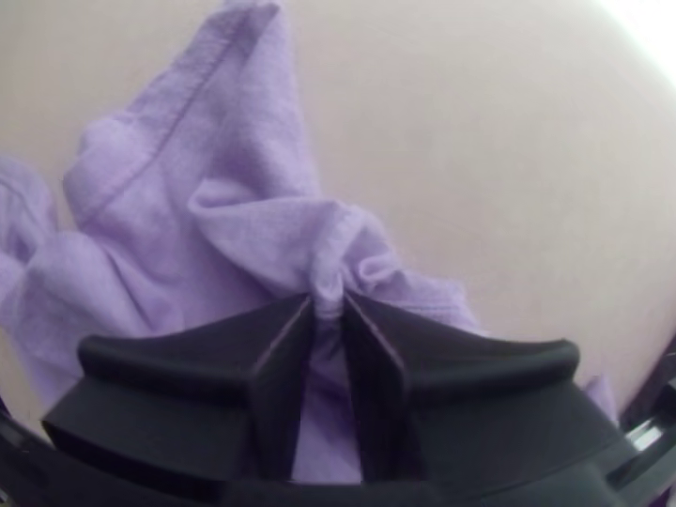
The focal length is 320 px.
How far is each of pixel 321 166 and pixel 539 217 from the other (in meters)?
0.095

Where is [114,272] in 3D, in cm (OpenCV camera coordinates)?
(-9.3, 1.1, 11.1)

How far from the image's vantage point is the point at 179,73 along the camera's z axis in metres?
0.117

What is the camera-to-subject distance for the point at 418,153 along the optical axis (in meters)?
0.119

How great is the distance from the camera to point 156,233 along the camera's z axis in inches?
4.71

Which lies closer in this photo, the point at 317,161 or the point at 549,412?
the point at 549,412

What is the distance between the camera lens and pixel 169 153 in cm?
12.0

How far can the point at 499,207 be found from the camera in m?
0.119

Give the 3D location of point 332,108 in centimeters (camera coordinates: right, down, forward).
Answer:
(-0.2, -5.8, 12.0)

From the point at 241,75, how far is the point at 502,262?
13.1 cm

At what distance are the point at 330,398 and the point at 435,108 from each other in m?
0.125

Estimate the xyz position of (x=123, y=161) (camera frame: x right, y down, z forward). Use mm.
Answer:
(-93, -37, 113)

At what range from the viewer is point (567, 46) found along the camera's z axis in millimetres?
106

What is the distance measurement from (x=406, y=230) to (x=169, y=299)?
10.2 cm

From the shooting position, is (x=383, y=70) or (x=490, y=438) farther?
(x=383, y=70)

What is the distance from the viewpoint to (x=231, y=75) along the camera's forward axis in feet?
0.372

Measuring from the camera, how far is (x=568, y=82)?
108 millimetres

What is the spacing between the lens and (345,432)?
4.90 inches

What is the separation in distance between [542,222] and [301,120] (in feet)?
0.360

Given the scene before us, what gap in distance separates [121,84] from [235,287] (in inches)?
4.97
